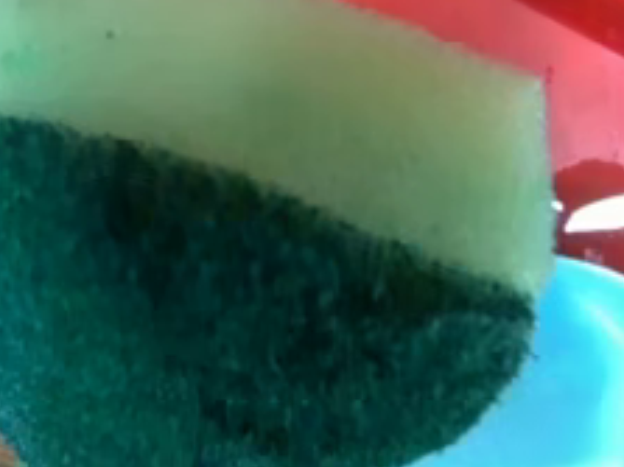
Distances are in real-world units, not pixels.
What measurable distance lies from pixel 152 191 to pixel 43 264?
0.035ft

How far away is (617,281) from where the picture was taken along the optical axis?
0.268m

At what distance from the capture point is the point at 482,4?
0.230 m

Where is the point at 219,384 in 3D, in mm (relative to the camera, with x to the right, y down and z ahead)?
(-8, 12, 75)

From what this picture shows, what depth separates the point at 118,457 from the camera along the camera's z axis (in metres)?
0.076

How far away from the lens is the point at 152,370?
0.073 m

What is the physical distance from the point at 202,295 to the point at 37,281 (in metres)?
0.013

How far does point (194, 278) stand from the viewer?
0.071m

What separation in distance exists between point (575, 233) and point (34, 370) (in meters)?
0.219

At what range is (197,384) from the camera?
0.245 ft

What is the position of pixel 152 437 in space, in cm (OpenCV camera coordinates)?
(-1.3, 1.7, 7.6)

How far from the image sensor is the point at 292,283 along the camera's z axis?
2.85 inches

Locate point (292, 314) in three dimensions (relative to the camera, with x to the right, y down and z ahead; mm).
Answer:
(-2, 6, 74)

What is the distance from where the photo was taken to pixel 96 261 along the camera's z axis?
69 millimetres

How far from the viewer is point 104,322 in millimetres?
71
